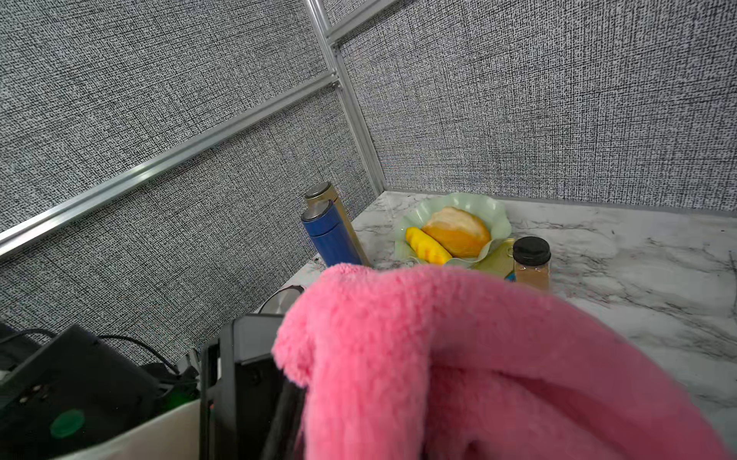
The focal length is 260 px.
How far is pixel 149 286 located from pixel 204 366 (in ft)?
1.948

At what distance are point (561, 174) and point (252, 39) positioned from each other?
29.97 inches

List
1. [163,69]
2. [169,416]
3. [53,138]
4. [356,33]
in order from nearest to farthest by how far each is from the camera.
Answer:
[169,416] < [53,138] < [163,69] < [356,33]

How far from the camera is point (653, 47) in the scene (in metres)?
0.367

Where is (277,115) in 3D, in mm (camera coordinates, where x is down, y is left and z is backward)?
(-271, 220, -694)

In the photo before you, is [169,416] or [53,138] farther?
[53,138]

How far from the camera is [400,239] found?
57.8 centimetres

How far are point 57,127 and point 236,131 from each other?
29.5cm

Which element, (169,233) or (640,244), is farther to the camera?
(169,233)

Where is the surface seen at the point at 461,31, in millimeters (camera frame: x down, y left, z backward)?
(-366, -209, -526)

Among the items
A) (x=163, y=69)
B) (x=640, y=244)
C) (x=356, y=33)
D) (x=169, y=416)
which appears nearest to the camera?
(x=169, y=416)

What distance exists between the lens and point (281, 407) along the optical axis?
0.239 ft

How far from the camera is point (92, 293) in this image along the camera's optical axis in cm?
51.5

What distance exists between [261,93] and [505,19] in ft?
1.811

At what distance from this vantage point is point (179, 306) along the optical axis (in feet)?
1.996

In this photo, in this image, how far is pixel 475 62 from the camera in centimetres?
53.9

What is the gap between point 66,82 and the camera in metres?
0.454

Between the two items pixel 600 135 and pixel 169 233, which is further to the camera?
pixel 169 233

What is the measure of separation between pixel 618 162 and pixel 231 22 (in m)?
0.843

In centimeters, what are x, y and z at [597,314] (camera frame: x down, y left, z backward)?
(11.7, -32.8, -35.3)

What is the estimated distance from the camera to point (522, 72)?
49.1cm

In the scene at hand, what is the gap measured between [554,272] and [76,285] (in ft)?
2.878

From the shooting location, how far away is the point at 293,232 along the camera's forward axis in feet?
2.522
